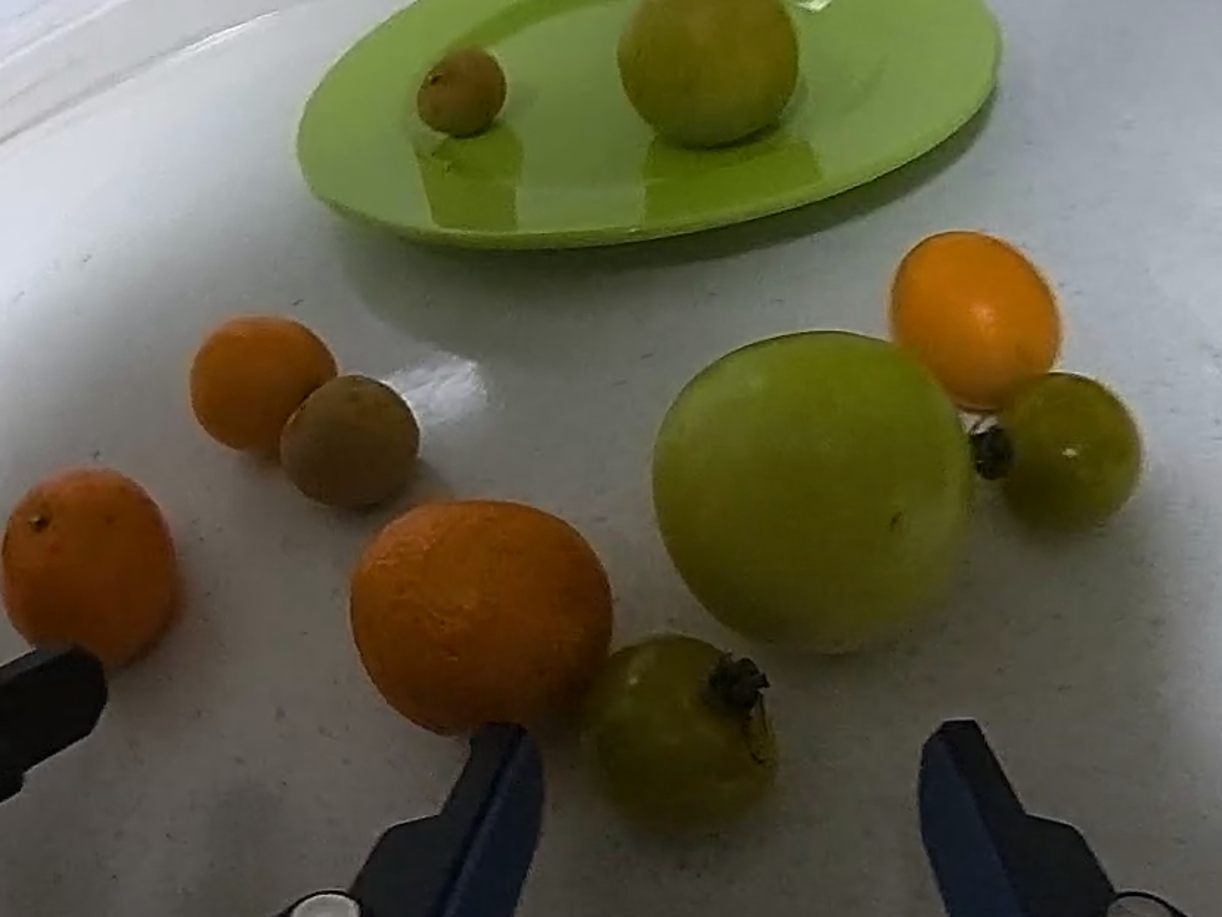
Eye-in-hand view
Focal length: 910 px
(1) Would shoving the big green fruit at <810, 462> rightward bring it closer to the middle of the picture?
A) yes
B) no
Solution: B
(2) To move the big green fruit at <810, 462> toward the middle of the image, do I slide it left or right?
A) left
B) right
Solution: A
